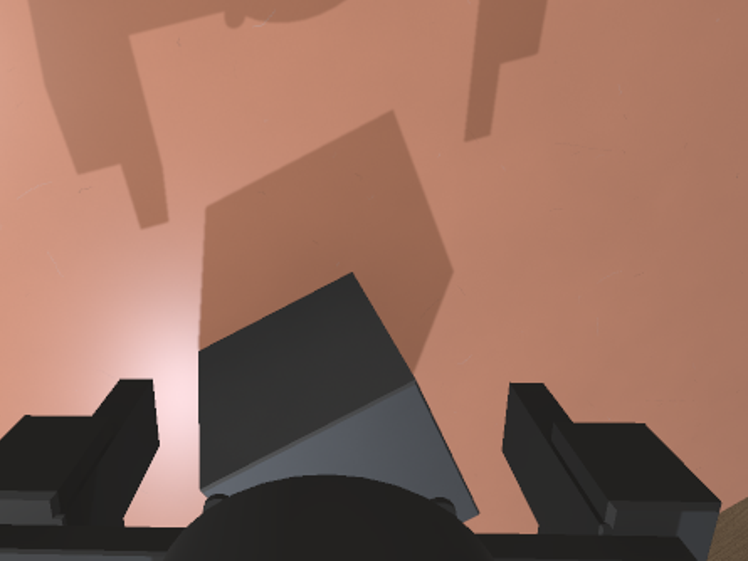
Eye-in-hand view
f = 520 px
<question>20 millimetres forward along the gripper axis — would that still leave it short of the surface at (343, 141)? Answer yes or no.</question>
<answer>Yes.</answer>
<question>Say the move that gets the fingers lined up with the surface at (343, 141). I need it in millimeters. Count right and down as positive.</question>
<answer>4, -66</answer>
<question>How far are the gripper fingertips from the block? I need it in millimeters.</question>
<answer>5</answer>
